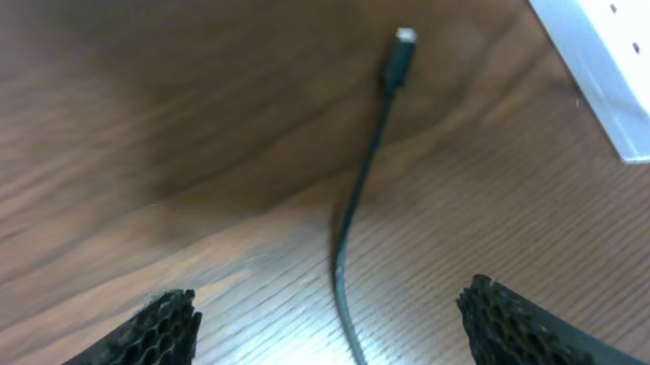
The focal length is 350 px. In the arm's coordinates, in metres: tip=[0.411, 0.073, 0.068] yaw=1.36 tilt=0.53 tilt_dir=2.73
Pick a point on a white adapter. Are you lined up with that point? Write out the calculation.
White adapter: at (606, 31)
Spot straight below the gripper: (299, 275)
Offset right in the image ≈ 0.149 m
Offset up in the image ≈ 0.121 m
Image right, in the arm's axes = (cos(yaw), sin(yaw)) = (cos(1.36), sin(1.36)) = (0.209, 0.978)
Image up, in the arm's axes = (-sin(yaw), cos(yaw)) = (-0.978, 0.209)
Move = offset right · image right + offset up · image up = 0.149 · (0.209, 0.978) + 0.121 · (-0.978, 0.209) = (-0.087, 0.171) m
Goal = tip + move = (0.411, 0.073) + (-0.087, 0.171) = (0.324, 0.244) m
Length of the move = √((-0.087)² + 0.171²) = 0.192 m
Lined up (within 0.02 m)? 0.192 ≥ 0.02, so no
